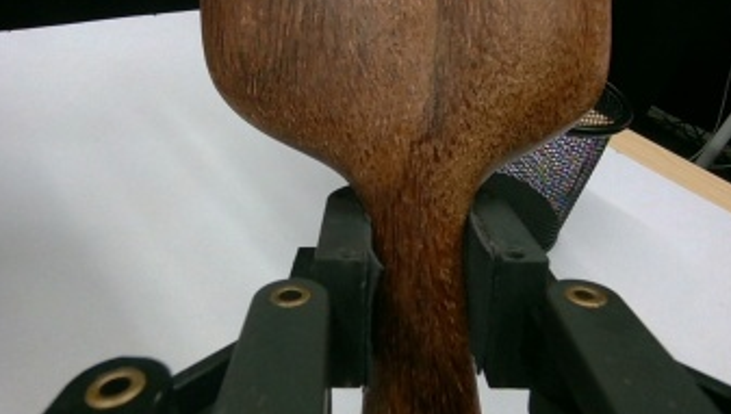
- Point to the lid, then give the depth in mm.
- I'd need a view that shows the lid, and this one doesn't.
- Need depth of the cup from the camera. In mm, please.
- The depth at the cup is 247 mm.
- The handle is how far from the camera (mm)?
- From the viewpoint of this photo, the handle is 82 mm away.
